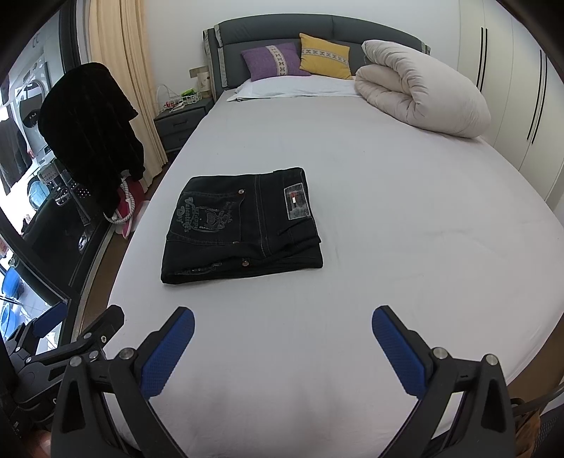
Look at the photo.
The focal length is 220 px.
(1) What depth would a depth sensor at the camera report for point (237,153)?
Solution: roughly 567 millimetres
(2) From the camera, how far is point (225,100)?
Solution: roughly 1057 millimetres
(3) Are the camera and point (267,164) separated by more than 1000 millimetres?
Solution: no
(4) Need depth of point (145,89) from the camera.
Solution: roughly 1106 millimetres
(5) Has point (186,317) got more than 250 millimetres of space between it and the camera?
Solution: no
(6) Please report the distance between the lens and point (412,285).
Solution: roughly 273 millimetres
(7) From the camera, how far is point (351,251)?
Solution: roughly 323 millimetres
